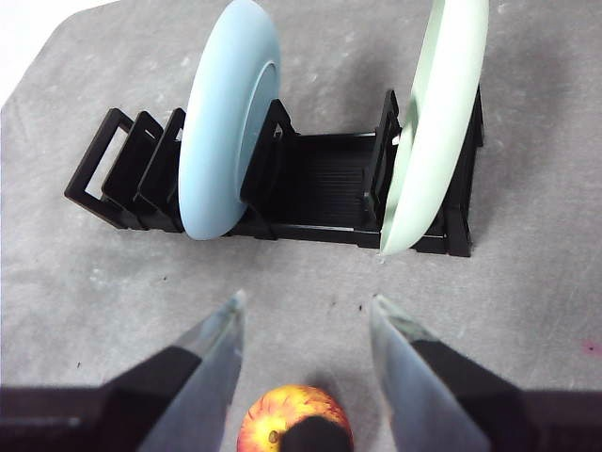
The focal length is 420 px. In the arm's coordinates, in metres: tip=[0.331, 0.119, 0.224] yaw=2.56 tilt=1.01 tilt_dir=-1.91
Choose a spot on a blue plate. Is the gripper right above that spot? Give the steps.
Blue plate: at (237, 79)
Spot straight below the gripper: (411, 421)
Error right in the picture ~ -0.064 m
Error up in the picture ~ 0.181 m
Picture right, in the arm's axes = (cos(yaw), sin(yaw)) = (cos(2.56), sin(2.56)) = (-0.836, 0.549)
Picture up, in the arm's axes = (-sin(yaw), cos(yaw)) = (-0.549, -0.836)
Move = error right * picture right + error up * picture up = -0.064 * (-0.836, 0.549) + 0.181 * (-0.549, -0.836) = (-0.046, -0.186) m
Goal = tip + move = (0.331, 0.119) + (-0.046, -0.186) = (0.285, -0.067) m
Length of the move = sqrt((-0.046)**2 + (-0.186)**2) = 0.192 m
Lined up (within 0.02 m)? 0.192 >= 0.02, so no
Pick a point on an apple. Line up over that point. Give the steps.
Apple: at (285, 405)
Spot straight below the gripper: (411, 421)
Error right in the picture ~ -0.069 m
Error up in the picture ~ 0.003 m
Picture right, in the arm's axes = (cos(yaw), sin(yaw)) = (cos(2.56), sin(2.56)) = (-0.836, 0.549)
Picture up, in the arm's axes = (-sin(yaw), cos(yaw)) = (-0.549, -0.836)
Move = error right * picture right + error up * picture up = -0.069 * (-0.836, 0.549) + 0.003 * (-0.549, -0.836) = (0.056, -0.040) m
Goal = tip + move = (0.331, 0.119) + (0.056, -0.040) = (0.387, 0.079) m
Length of the move = sqrt(0.056**2 + (-0.040)**2) = 0.069 m
Lined up to begin with (within 0.02 m)? 0.069 >= 0.02, so no
